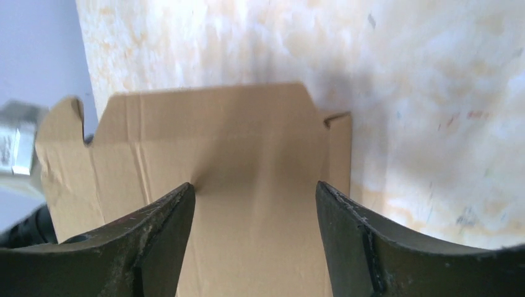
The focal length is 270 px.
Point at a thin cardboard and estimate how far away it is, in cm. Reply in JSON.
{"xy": [243, 140], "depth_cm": 14.5}
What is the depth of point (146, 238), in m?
0.083
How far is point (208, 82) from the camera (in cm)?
26.8
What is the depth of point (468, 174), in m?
0.133
